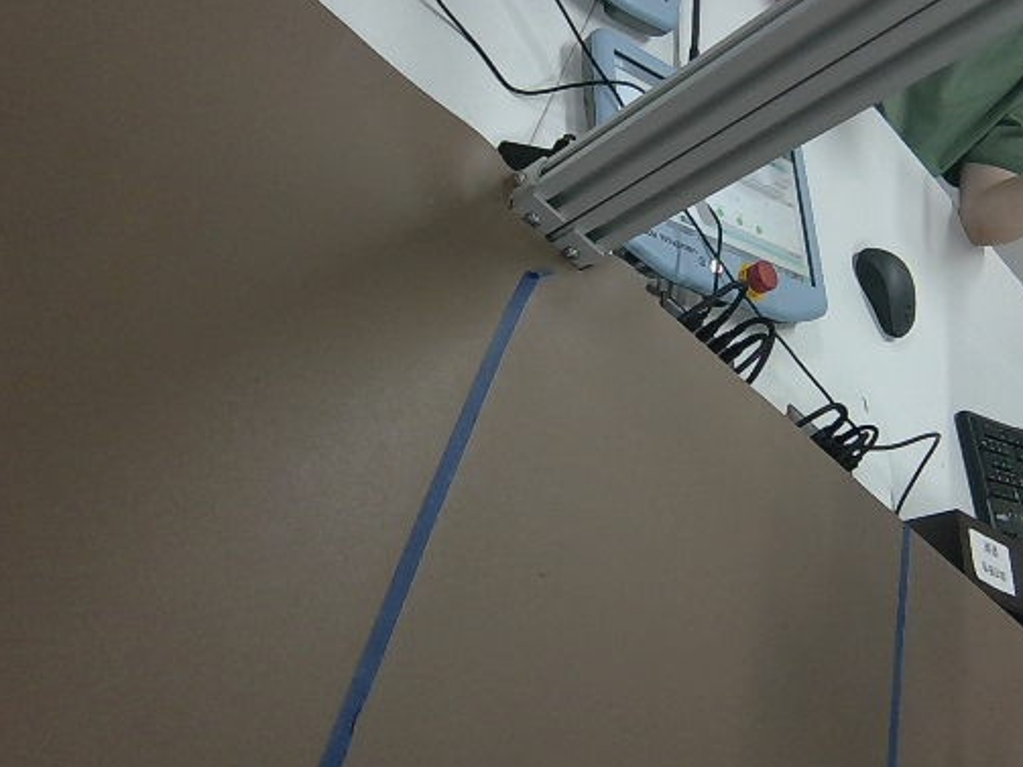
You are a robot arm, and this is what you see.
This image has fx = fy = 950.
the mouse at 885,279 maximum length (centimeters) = 10
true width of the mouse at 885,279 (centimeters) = 6
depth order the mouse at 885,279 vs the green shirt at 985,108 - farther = green shirt
